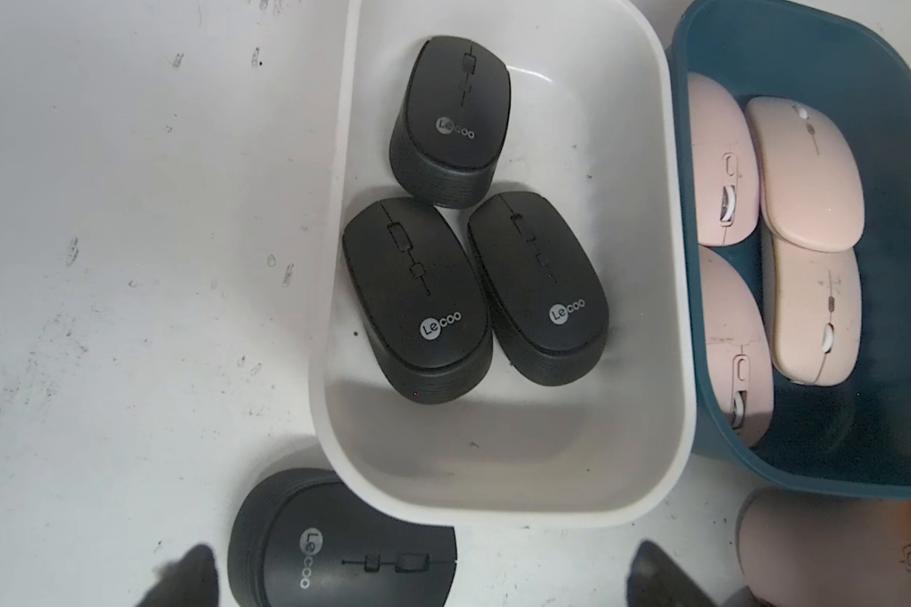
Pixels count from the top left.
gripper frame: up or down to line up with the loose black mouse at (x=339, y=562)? down
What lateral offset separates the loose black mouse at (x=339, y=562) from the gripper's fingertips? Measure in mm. 32 millimetres to the left
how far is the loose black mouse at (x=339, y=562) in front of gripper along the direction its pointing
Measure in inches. 3.0 inches
